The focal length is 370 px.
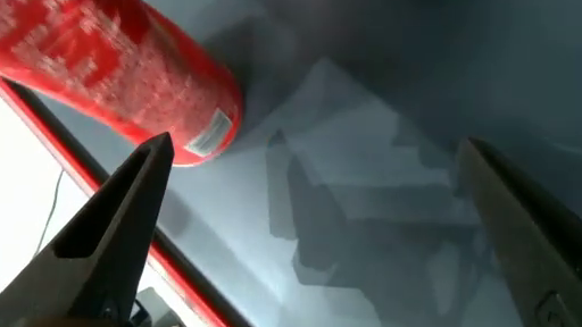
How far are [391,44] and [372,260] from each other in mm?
126

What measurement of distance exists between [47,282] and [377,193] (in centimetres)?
16.7

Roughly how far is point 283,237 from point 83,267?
143 millimetres

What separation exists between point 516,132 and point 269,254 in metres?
0.15

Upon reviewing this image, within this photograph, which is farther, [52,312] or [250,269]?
[250,269]

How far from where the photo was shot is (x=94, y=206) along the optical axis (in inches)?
3.42

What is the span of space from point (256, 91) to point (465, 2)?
0.14 m

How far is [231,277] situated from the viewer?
0.682 ft

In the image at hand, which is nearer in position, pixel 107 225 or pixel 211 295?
pixel 107 225

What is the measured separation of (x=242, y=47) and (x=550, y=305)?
0.670 ft

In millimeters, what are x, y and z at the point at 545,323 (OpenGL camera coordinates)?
(55, -35, -80)

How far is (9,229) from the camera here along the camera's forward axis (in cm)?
128.8

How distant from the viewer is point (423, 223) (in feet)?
0.66

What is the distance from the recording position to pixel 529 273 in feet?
0.28

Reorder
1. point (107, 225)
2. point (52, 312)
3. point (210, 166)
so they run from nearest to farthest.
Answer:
point (52, 312) < point (107, 225) < point (210, 166)

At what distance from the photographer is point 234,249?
210 mm

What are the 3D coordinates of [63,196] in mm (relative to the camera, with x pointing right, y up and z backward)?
(-801, -117, -1289)

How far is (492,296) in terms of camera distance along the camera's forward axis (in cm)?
19.1

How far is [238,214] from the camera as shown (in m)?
0.21

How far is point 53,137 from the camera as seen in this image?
229 millimetres

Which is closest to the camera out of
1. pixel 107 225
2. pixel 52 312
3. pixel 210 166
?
pixel 52 312

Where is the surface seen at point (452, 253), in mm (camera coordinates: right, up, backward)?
(86, -48, -196)

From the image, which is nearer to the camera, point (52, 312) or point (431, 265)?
point (52, 312)
